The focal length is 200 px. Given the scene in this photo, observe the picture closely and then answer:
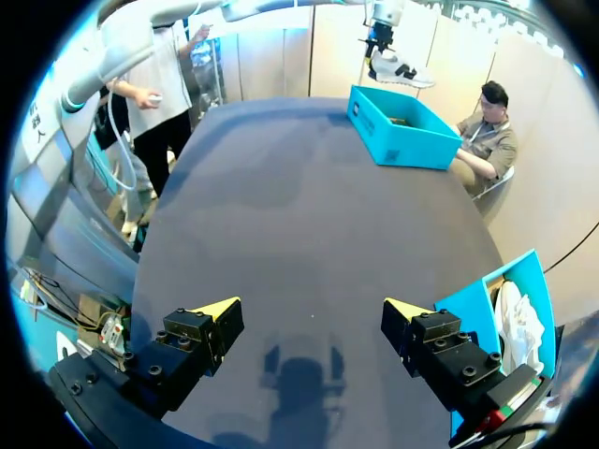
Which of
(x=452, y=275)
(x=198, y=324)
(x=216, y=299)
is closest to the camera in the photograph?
(x=198, y=324)

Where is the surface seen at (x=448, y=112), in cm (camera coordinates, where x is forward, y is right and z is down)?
(188.3, 188.5, -162.7)

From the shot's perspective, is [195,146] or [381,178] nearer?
[381,178]

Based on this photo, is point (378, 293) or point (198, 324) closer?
point (198, 324)

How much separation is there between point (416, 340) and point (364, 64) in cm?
239.9

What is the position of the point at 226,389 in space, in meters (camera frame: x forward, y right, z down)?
(0.226, -0.144, 0.268)

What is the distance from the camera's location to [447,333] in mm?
63

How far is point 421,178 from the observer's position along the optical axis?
53.0 centimetres

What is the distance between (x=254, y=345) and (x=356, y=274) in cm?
22.5

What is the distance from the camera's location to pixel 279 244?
384 mm

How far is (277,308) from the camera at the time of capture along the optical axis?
317 millimetres

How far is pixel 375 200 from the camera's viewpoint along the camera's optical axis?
462 millimetres

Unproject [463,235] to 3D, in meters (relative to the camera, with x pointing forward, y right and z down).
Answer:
(0.424, 0.412, 0.014)

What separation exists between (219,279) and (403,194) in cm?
48.3

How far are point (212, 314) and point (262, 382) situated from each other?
0.26m

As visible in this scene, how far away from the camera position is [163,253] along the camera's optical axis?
352mm

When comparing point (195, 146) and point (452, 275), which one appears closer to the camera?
point (452, 275)

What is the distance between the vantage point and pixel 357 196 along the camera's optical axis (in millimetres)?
465

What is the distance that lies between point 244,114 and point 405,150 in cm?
65.2

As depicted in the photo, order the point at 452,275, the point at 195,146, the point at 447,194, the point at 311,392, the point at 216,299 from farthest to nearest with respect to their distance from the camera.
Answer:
the point at 195,146
the point at 447,194
the point at 452,275
the point at 216,299
the point at 311,392

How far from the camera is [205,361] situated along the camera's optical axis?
0.203ft

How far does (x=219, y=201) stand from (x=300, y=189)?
20.1cm

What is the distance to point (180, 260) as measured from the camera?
13.67 inches
